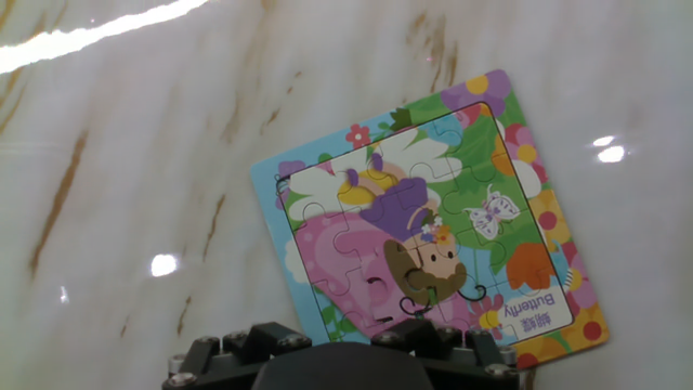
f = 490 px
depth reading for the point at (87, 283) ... 28.6 cm
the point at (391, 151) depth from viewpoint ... 26.2 cm
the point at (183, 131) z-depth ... 28.3 cm
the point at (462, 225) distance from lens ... 25.5 cm
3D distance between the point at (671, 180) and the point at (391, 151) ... 14.2 cm
